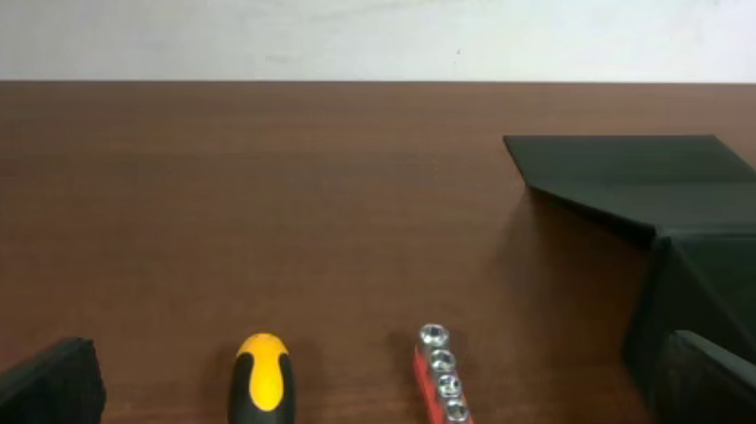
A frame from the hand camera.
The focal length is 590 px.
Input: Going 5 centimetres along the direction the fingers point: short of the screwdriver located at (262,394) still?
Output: yes
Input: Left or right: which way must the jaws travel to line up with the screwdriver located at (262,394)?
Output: left
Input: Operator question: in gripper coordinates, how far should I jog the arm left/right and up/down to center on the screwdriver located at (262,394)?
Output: 5.1 centimetres to the left, then 12.9 centimetres down
